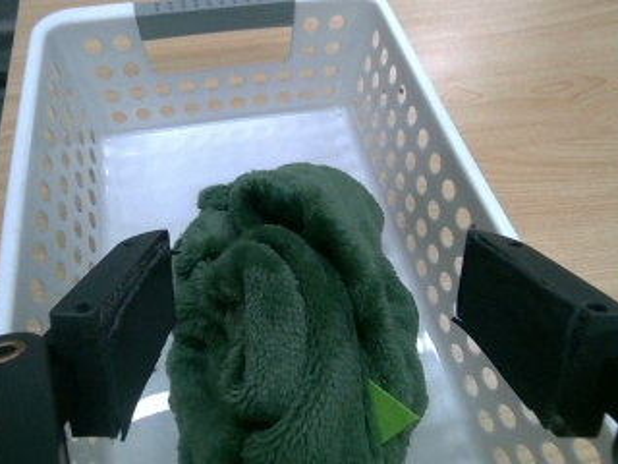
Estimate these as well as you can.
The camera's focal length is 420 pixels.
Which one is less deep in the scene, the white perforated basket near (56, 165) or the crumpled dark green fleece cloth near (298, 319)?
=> crumpled dark green fleece cloth
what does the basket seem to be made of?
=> white plastic
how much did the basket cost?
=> can't tell its price from the photo.
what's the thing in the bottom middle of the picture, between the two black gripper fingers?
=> a crumpled dark green fuzzy cloth
